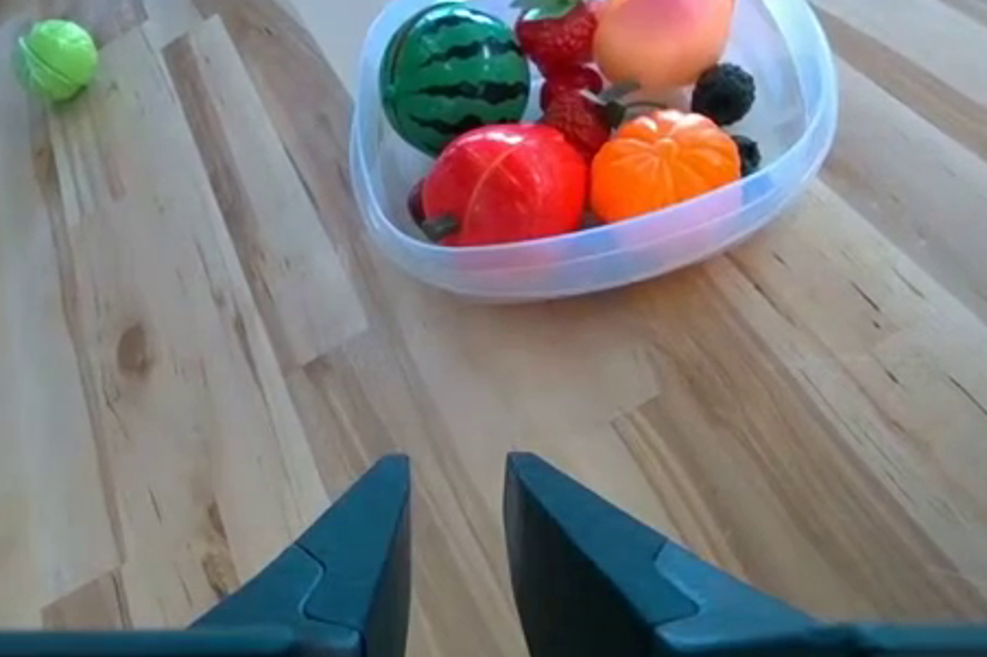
**From the camera's view, which side of the orange ball at pixel (x=662, y=164) should you push, right or left, to slide it toward the striped green ball at pixel (x=453, y=77)?**
right

**If columns are counted from the image's left edge, is the orange ball at pixel (x=662, y=164)'s column number minus the striped green ball at pixel (x=453, y=77)'s negative or positive?**
positive

